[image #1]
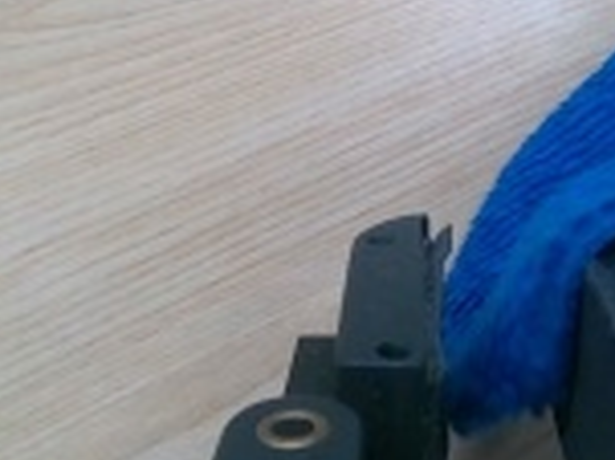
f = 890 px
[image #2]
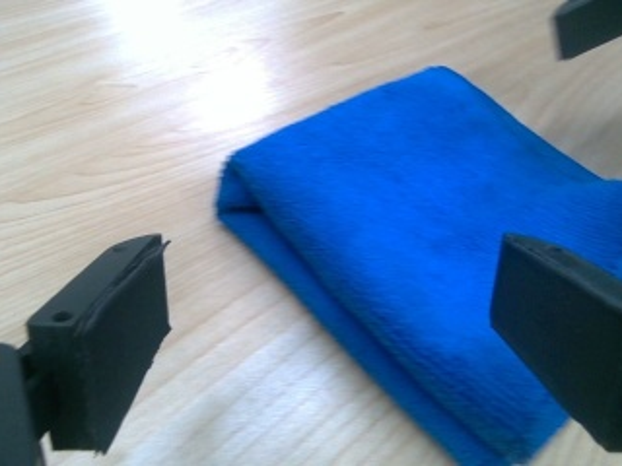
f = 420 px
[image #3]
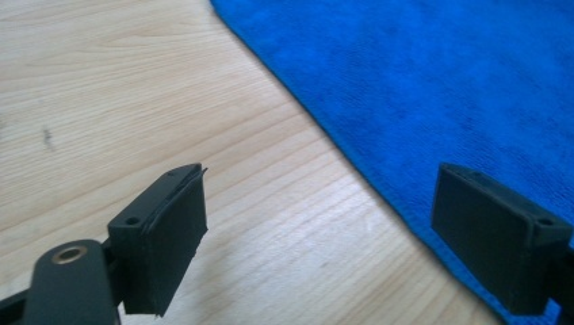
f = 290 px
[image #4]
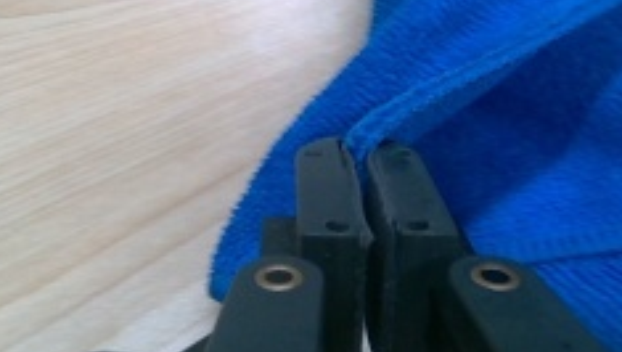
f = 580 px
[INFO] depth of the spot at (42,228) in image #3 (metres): 0.121
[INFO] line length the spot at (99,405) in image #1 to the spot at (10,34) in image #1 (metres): 0.091
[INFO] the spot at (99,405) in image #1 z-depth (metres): 0.138
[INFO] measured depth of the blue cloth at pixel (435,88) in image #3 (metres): 0.179
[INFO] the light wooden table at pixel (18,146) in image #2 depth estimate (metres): 0.201
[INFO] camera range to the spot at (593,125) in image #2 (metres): 0.260
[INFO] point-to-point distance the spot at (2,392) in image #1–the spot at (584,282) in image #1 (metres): 0.095
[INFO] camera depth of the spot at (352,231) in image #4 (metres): 0.080
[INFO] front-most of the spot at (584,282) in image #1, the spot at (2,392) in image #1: spot at (584,282) in image #1
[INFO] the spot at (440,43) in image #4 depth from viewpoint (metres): 0.130
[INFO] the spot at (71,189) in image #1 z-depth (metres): 0.164
